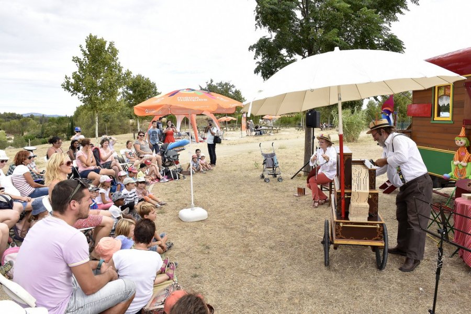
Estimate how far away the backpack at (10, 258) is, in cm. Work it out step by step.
Edges: (15, 245), (7, 276)
Physical size: about 35.5 cm
Size in the image = sqrt((15 - 7)^2 + (276 - 245)^2) = 32 px
Focal length: about 310 px
Distance = focal length * physical size / size in the image = 310 * 35.5 / 32 = 343.9 cm
